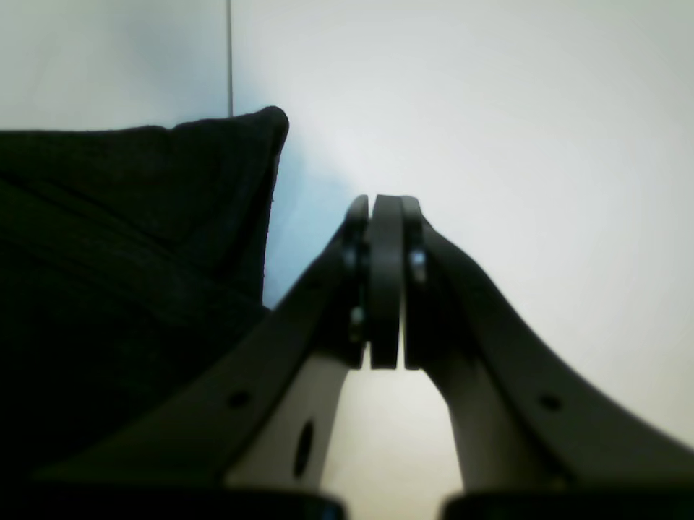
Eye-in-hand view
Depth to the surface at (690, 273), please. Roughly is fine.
Around 188 mm.
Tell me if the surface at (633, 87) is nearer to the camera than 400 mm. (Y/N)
Y
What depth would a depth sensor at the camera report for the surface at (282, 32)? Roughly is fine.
The surface at (282, 32) sits about 195 mm away.
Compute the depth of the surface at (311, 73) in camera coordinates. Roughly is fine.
I'd say 194 mm.
